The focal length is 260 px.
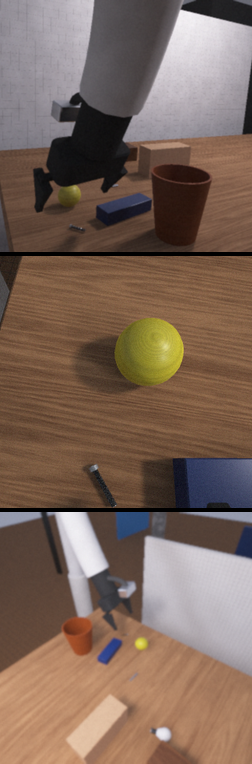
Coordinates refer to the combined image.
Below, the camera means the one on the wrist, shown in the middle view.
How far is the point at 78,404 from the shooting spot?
0.541 ft

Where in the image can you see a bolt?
(103, 485)

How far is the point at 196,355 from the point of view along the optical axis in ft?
0.611

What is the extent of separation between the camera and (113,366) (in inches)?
6.93

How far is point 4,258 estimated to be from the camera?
0.899 meters

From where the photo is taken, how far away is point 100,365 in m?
0.175

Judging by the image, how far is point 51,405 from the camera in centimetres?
16.2

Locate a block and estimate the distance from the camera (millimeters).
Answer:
[247, 488], 142 millimeters

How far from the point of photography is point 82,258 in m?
0.199

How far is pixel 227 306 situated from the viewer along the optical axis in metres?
0.201

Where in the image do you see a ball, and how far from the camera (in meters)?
(149, 352), 0.140 meters
